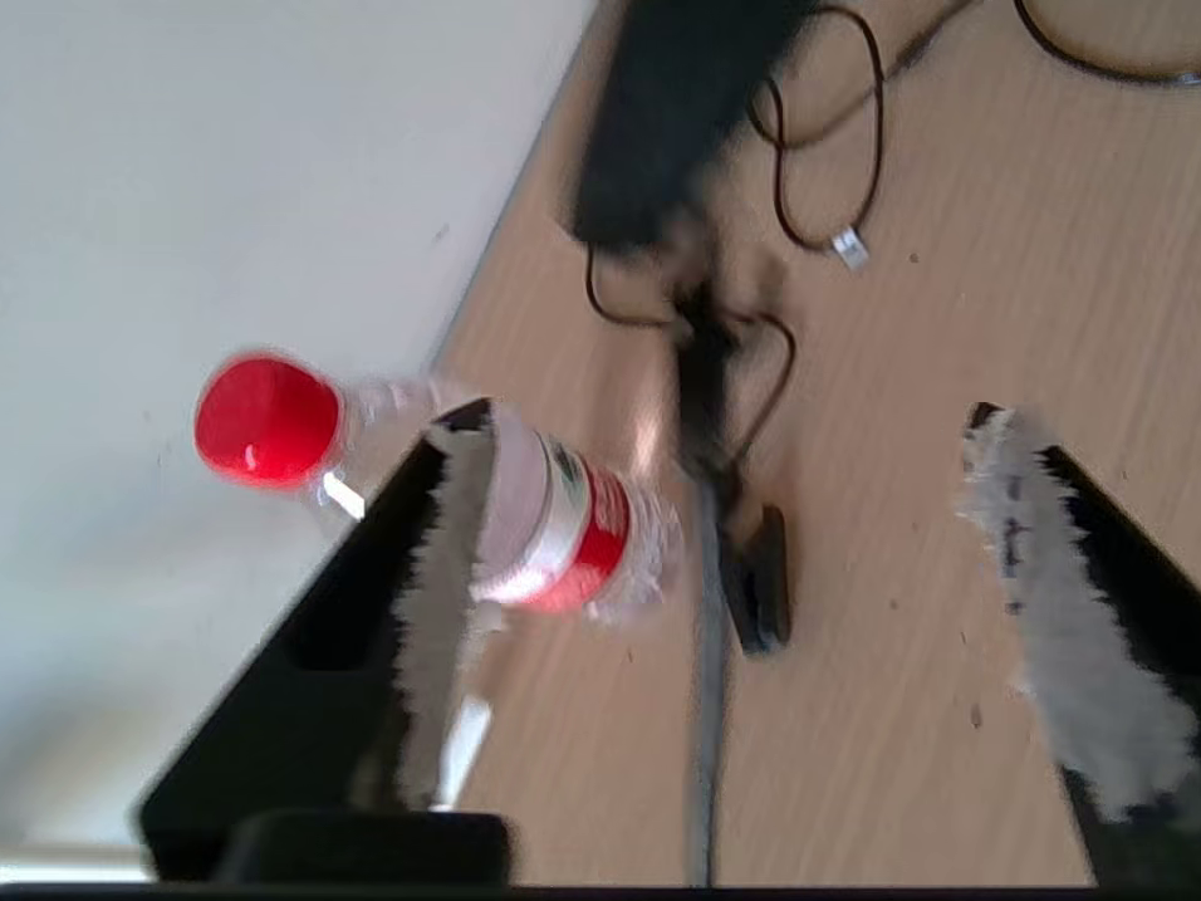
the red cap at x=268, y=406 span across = 3.2 cm
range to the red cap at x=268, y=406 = 19.2 cm
